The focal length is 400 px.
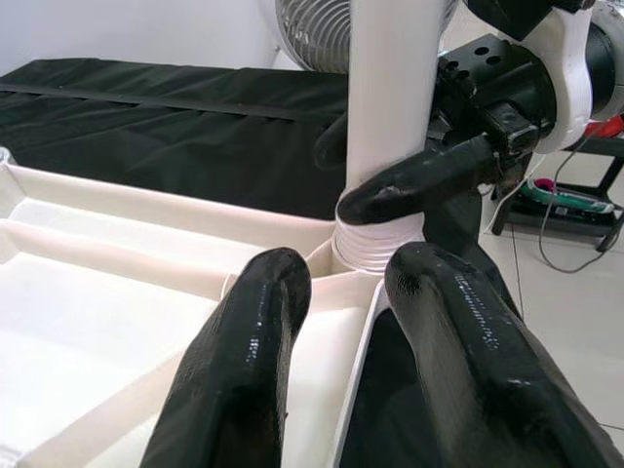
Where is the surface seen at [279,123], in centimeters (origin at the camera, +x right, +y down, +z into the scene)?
(-3.6, -11.0, 39.3)

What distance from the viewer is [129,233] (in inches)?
10.73

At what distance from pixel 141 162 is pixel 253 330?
0.341 metres

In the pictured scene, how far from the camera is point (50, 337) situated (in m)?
0.219

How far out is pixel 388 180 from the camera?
168 millimetres

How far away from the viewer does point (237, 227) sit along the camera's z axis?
265mm

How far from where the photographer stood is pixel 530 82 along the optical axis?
16.9 cm

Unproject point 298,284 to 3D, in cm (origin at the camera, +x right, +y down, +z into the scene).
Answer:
(-0.4, 1.2, 9.2)

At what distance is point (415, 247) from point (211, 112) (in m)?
0.380

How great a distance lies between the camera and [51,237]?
0.251 meters

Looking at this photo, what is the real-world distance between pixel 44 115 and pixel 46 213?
0.222m

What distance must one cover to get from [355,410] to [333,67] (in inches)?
17.61

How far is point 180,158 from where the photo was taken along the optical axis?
35.9cm

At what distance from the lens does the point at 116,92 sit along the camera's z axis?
47.9 centimetres

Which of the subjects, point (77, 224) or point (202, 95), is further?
point (202, 95)

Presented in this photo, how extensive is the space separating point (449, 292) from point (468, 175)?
112mm

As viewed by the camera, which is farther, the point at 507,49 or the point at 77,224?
the point at 77,224

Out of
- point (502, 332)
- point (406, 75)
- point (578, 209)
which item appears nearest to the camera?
point (502, 332)

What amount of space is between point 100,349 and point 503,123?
0.757 ft

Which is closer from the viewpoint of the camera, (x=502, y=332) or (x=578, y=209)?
(x=502, y=332)

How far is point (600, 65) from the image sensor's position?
17.2 centimetres

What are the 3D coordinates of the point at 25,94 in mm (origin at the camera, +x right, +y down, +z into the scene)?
(-365, -176, 494)

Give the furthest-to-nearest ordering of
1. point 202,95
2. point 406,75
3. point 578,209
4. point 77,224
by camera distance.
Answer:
1. point 578,209
2. point 202,95
3. point 77,224
4. point 406,75
